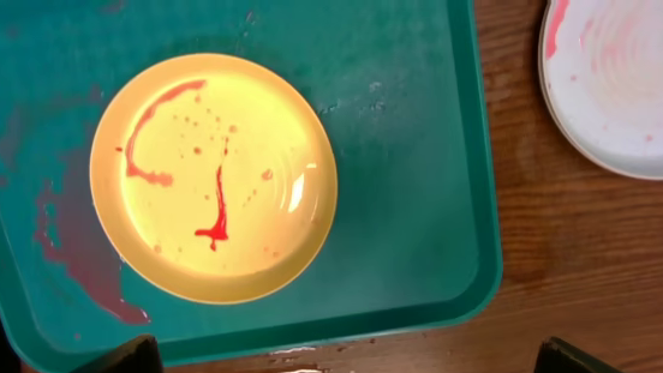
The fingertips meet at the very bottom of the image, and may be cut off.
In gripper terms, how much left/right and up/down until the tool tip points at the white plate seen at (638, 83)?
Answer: right: 21.1 cm; up: 4.2 cm
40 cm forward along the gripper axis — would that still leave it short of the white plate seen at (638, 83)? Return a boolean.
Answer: false
